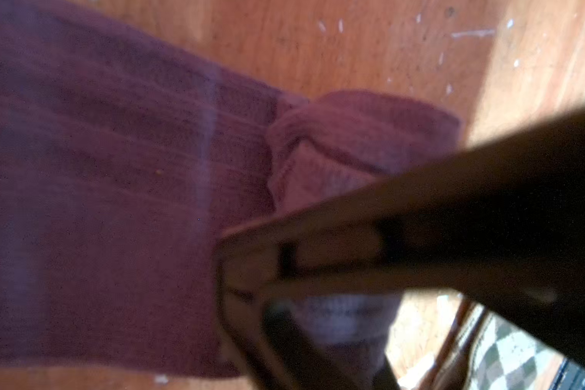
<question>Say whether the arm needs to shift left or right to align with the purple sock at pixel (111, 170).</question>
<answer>Left.</answer>
